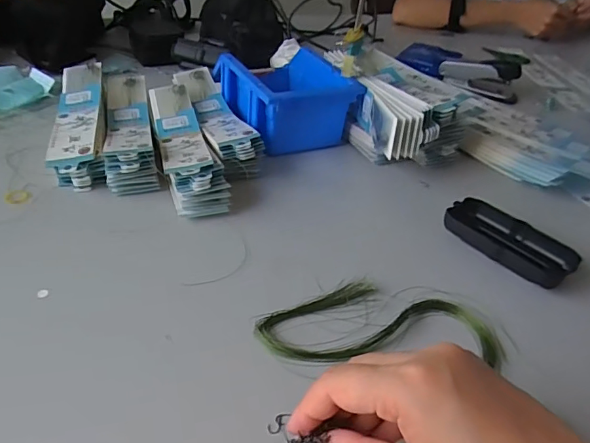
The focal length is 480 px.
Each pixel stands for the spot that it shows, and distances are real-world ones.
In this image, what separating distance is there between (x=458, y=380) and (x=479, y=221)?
11.97 inches

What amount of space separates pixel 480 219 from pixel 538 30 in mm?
732

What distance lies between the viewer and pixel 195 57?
26.73 inches

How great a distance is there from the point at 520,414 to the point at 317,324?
0.185 metres

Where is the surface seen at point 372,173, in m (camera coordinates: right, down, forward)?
(0.087, -0.054, 0.545)

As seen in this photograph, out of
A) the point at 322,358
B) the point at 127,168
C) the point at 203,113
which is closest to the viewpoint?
the point at 322,358

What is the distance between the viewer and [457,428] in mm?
187

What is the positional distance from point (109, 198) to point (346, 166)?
26.1cm

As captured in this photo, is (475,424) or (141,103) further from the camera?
(141,103)

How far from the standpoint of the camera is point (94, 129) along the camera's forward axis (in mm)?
480

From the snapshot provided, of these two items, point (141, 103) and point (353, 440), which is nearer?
point (353, 440)

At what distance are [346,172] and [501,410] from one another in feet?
1.227

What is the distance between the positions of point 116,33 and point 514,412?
0.879m

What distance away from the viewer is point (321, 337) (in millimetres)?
351

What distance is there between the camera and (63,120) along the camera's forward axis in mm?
492

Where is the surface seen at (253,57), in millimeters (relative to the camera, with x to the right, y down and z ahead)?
(-67, -259, 749)

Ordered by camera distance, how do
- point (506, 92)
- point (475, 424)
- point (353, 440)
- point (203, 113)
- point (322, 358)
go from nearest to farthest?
point (475, 424), point (353, 440), point (322, 358), point (203, 113), point (506, 92)

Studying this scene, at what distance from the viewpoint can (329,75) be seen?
22.63 inches

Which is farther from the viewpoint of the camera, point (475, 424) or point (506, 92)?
point (506, 92)

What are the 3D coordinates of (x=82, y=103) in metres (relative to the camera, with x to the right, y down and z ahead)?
(-0.236, -0.132, 0.516)

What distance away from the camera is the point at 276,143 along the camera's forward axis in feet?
1.770

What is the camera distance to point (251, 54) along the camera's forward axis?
0.749 meters

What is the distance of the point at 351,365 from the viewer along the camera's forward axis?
22.2 cm
